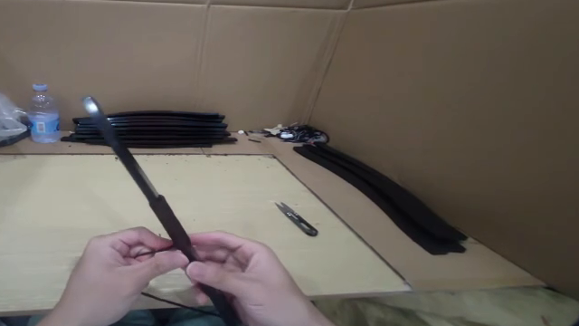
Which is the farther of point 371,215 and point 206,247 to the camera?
point 371,215

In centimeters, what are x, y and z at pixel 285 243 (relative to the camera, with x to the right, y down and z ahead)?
(-1.3, 15.5, 47.9)

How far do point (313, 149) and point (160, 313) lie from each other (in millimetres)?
601

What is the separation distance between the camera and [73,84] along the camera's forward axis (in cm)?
58.9

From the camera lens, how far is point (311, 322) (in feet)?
0.886

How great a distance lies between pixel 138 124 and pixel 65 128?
234 mm

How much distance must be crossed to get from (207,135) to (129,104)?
0.821 ft

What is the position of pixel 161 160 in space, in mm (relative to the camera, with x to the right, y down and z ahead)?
(-282, -3, 623)

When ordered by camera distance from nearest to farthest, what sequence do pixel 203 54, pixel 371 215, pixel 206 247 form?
pixel 206 247, pixel 371 215, pixel 203 54

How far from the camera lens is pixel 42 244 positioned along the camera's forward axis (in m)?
0.315

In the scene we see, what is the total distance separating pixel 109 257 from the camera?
0.220 m

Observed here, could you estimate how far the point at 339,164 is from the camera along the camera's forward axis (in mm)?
791

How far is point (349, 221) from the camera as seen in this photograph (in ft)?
1.897

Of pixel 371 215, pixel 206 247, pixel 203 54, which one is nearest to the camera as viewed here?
pixel 206 247

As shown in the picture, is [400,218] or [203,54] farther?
[203,54]

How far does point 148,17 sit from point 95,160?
1.555 ft

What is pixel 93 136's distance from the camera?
0.605 metres

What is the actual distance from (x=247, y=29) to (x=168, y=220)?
27.38 inches

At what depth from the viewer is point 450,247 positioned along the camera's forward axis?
1.878ft

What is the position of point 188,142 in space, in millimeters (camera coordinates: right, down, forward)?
(-250, -69, 724)

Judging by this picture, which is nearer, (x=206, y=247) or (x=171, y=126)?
(x=206, y=247)

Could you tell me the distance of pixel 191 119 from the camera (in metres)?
0.736

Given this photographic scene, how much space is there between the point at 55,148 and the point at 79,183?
0.685ft
